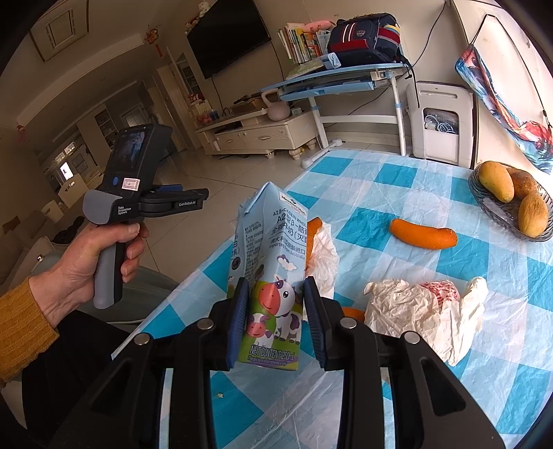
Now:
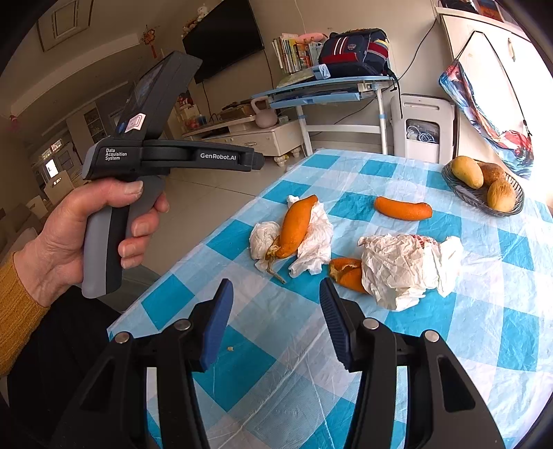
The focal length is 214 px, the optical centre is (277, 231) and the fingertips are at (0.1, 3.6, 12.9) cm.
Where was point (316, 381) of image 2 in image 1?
[300, 438]
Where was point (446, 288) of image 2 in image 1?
[458, 356]
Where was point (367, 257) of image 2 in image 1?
[371, 317]
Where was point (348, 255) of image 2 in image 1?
[353, 300]
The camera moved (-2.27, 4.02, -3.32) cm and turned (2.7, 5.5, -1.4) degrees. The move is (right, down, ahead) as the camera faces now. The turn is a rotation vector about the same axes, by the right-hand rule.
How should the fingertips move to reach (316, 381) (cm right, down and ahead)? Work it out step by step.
Match in image 1: (300, 438)
Lens distortion: too large to triangulate
Depth ≈ 11.7 cm
Right of the camera ≈ 2.7 cm
Down from the camera ≈ 10.2 cm
Offset = (right, down, depth) − fingertips = (2.7, 10.2, 11.7) − (0.1, 3.6, 12.9) = (2.6, 6.6, -1.2) cm
Between the fingers? no
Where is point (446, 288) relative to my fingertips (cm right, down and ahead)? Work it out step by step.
Match in image 1: (458, 356)
Lens distortion: too large to triangulate
Depth ≈ 11.4 cm
Right of the camera ≈ 12.2 cm
Down from the camera ≈ 4.1 cm
Offset = (right, down, depth) − fingertips = (12.2, 4.1, 11.4) − (0.1, 3.6, 12.9) = (12.1, 0.5, -1.5) cm
Between the fingers? no
